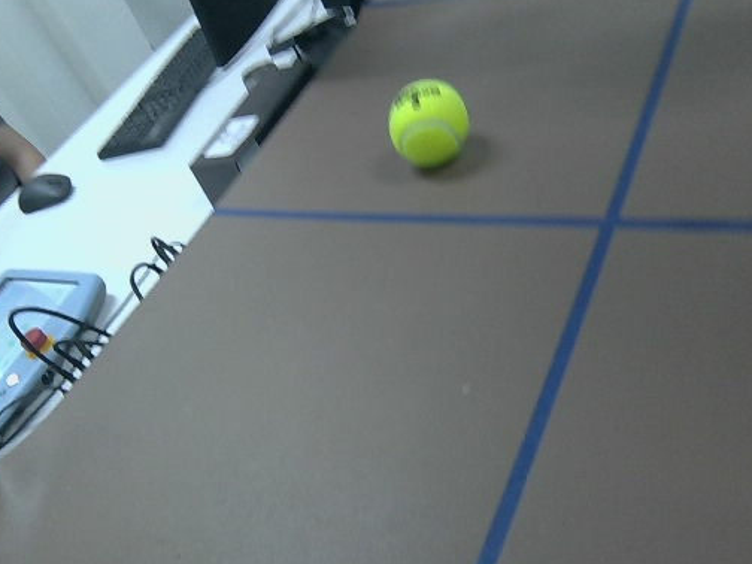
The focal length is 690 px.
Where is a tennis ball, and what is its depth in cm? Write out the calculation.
Pixel: (428, 124)
Edge pixels: (428, 79), (428, 166)
Span in the image = 166 - 79 = 87 px
Real span: about 7.3 cm
Depth = focal length * real span / span in the image = 690 * 7.3 / 87 = 57.9 cm
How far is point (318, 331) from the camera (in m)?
0.54
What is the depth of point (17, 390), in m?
0.78
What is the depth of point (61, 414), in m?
0.59
